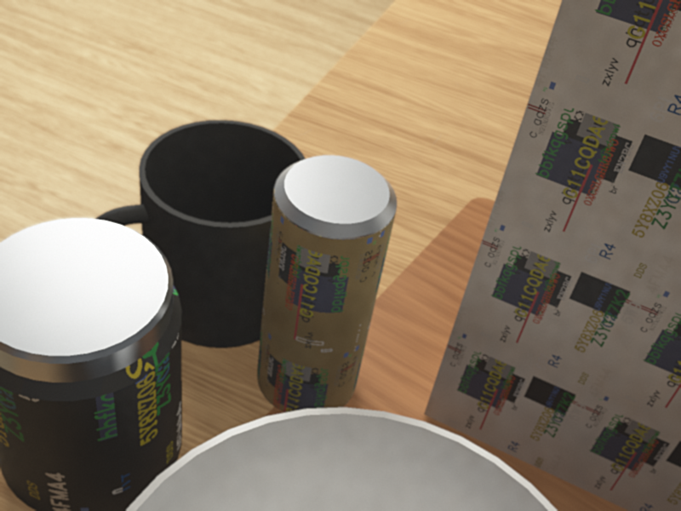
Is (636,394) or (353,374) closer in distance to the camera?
(636,394)

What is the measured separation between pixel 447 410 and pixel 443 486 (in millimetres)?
79

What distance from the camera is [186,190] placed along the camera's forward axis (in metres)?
0.480

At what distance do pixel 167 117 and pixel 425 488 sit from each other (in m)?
1.405

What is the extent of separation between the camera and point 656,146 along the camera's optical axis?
298 millimetres

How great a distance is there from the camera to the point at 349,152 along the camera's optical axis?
60.2cm

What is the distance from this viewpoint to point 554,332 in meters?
0.370

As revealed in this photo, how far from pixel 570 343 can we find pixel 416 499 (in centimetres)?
9.5

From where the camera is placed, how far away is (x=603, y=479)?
412mm

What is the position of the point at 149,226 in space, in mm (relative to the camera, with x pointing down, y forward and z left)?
(-15, 422, 95)

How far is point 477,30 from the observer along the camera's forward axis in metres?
0.756

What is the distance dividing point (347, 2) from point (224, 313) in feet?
5.870

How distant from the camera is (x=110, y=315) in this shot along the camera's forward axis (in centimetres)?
31.9

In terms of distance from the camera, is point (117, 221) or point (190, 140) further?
point (190, 140)

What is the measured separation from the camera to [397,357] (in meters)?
0.471

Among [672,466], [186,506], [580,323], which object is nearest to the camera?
[186,506]

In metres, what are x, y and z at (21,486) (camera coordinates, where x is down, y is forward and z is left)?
(0.100, 0.365, 0.138)
